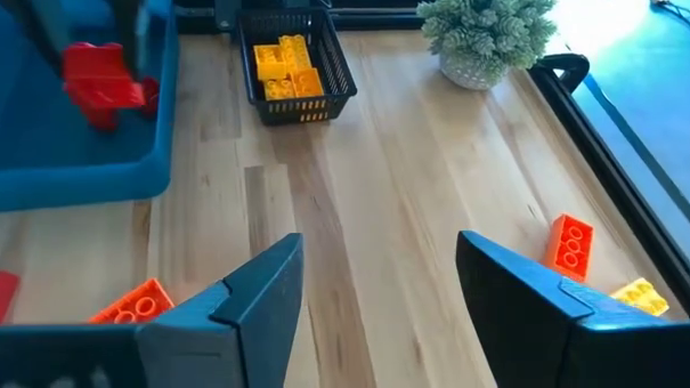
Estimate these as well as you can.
depth from camera for the yellow block at [636, 294]
(Unit: centimetres) Digits only.
=> 34.7
Self-check: in my camera frame, up or down to aim at the yellow block at [636, 294]?
=> down
What lateral correction lines the TCP up with the yellow block at [636, 294]? (Unit: centimetres) Digits only. Positive means right.
=> +26.0
